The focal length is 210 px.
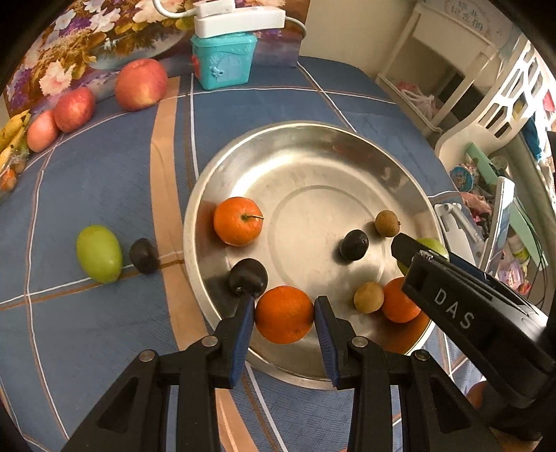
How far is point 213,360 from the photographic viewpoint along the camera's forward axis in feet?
0.22

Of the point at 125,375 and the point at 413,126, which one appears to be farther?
the point at 413,126

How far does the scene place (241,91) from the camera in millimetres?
237

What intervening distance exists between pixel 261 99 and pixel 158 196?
184 mm

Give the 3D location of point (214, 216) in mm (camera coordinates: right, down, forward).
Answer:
(-48, -20, 149)

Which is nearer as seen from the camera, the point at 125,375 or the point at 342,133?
the point at 125,375

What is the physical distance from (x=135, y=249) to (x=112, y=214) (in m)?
0.06

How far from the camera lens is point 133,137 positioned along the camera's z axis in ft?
0.59

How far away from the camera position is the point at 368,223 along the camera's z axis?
0.20m

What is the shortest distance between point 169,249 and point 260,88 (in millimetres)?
254

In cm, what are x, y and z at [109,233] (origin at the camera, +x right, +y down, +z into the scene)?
(-13.3, -0.8, 12.6)

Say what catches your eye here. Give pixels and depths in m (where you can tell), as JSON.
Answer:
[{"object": "dark plum", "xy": [144, 255], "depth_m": 0.131}, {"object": "stem", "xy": [245, 216], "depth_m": 0.145}, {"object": "orange", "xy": [284, 315], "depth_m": 0.108}, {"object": "teal box", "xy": [222, 61]}, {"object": "steel dish", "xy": [312, 152], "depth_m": 0.206}, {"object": "green fruit", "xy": [99, 253], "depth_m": 0.113}]

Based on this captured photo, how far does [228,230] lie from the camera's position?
144 millimetres

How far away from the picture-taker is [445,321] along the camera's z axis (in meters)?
0.06

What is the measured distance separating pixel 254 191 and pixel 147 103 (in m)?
0.20

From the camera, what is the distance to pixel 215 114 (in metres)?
0.21

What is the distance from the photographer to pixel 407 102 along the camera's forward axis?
0.35m

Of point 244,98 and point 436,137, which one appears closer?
point 244,98
